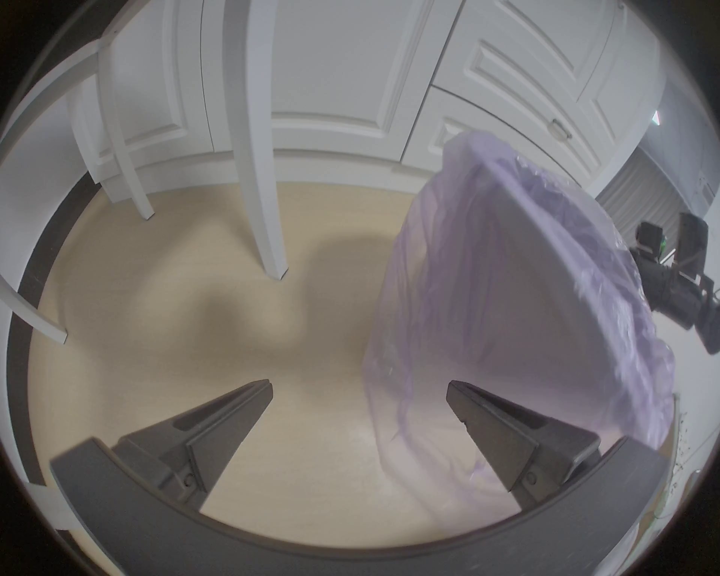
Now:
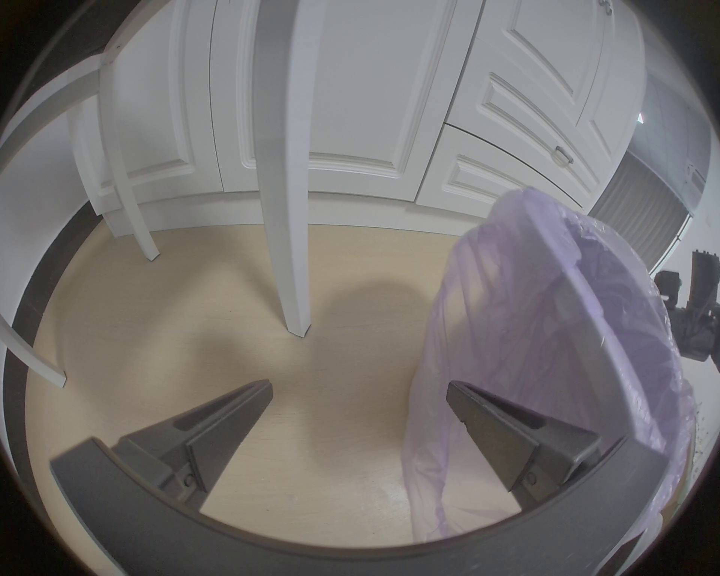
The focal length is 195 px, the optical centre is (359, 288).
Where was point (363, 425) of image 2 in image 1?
[328, 361]
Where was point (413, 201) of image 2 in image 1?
[399, 161]
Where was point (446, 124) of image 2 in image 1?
[431, 86]
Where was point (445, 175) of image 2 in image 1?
[432, 136]
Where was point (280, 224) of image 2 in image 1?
[249, 165]
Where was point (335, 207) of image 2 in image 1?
[321, 165]
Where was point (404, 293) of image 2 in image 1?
[381, 247]
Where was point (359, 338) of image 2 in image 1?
[333, 283]
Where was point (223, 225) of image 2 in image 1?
[214, 184]
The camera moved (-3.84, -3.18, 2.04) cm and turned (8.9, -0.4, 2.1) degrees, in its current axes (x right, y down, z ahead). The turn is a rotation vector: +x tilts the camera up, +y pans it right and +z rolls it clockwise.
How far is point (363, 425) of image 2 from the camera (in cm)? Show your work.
In image 1: (328, 361)
Lens distortion: too large to triangulate
Depth by eye ≈ 20.2 cm
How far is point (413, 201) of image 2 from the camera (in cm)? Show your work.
In image 1: (399, 161)
Lens distortion: too large to triangulate
Depth by eye ≈ 41.7 cm
